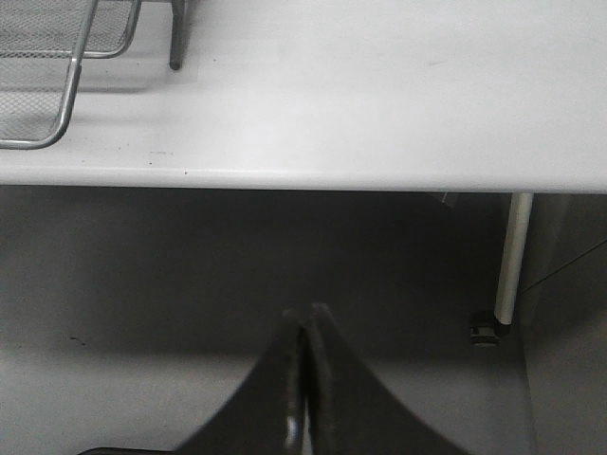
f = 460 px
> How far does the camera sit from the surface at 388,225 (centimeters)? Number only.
112.3
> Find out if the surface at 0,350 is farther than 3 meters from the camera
no
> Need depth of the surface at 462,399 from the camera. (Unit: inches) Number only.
38.0
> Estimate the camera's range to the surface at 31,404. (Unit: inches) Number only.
39.4
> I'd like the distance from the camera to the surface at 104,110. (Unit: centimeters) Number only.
41.8
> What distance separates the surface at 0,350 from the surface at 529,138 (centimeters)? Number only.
116.1
